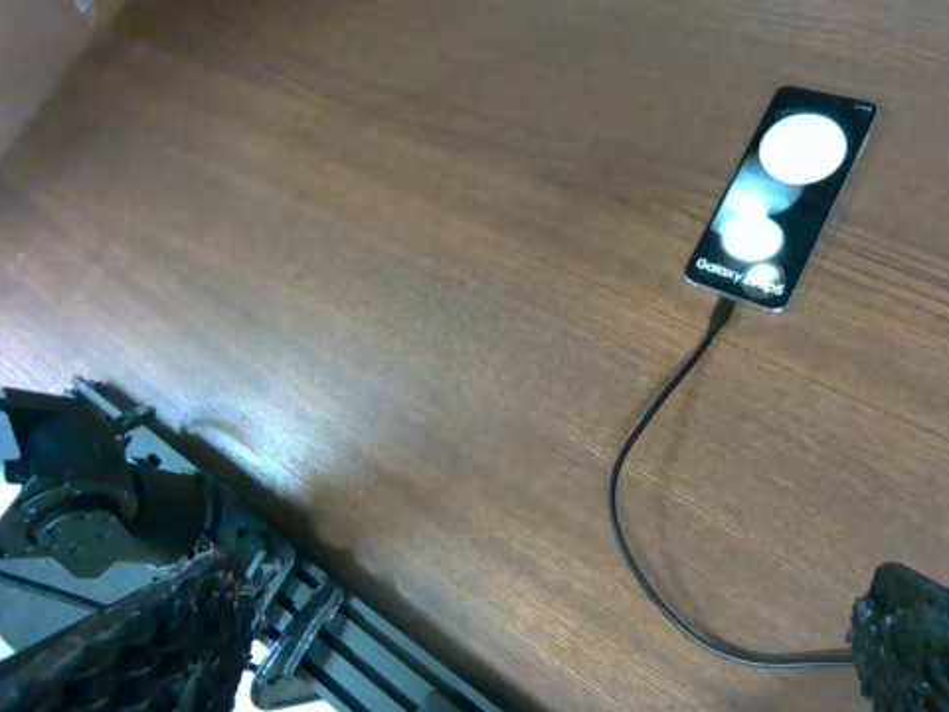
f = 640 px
Prompt: Tell the distance of the fingers tips to the phone at (762,230). In cm, please. Answer in JSON.
Response: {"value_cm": 37.9}

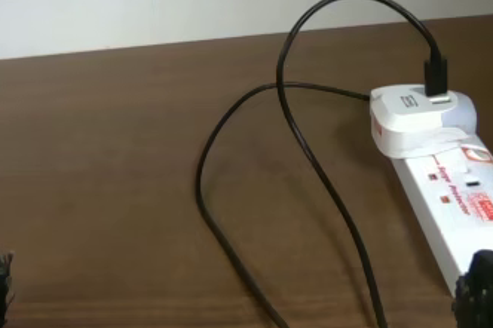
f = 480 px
Prompt: Tell the distance of the fingers tips to the white adapter at (477,215). In cm, please. Answer in JSON.
Response: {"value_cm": 24.8}

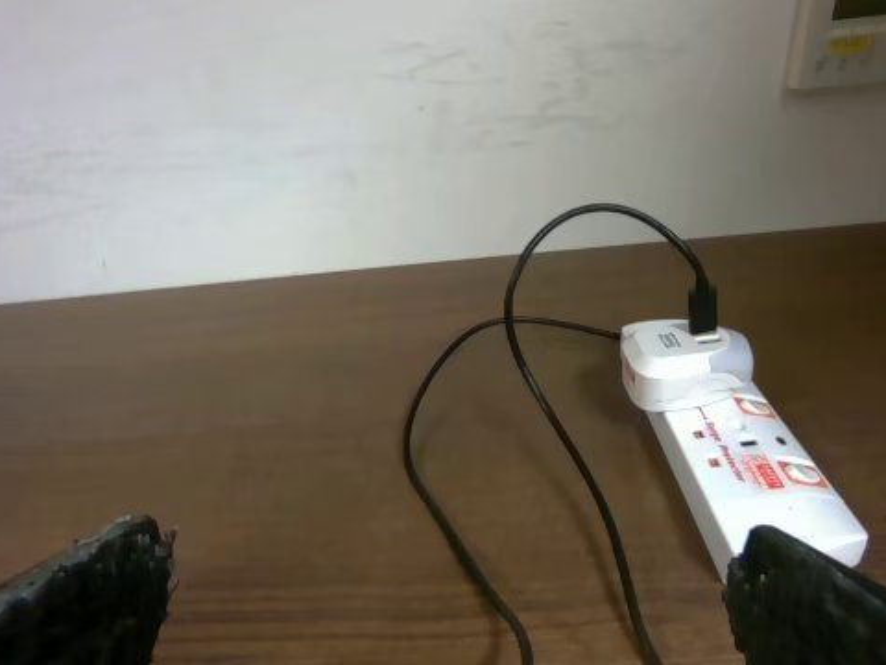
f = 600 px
Prompt: Tell the distance of the fingers tips to the white adapter at (750,479). In cm, please. Answer in JSON.
Response: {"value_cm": 25.0}

